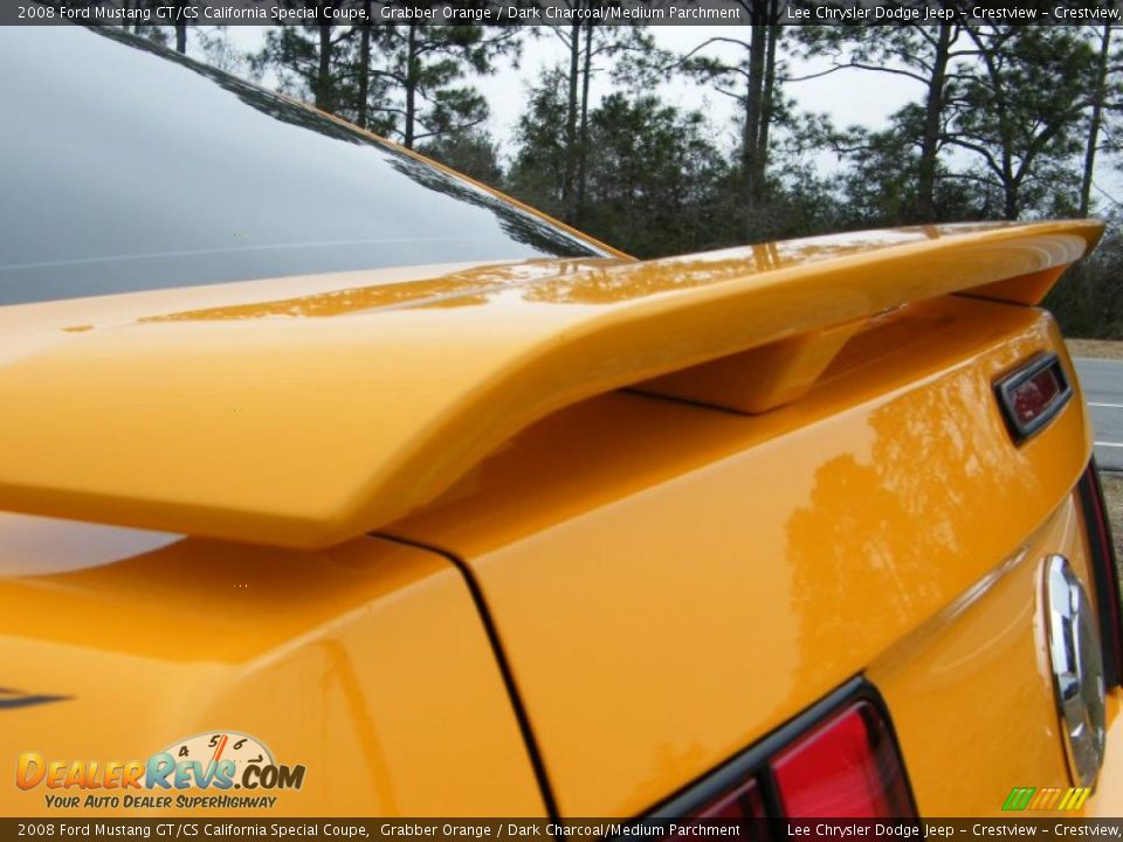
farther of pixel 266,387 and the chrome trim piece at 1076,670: the chrome trim piece at 1076,670
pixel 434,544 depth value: 68.0 centimeters
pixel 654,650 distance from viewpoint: 69.5 centimeters
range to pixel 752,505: 76.3 centimeters
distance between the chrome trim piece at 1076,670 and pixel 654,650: 39.3 centimeters
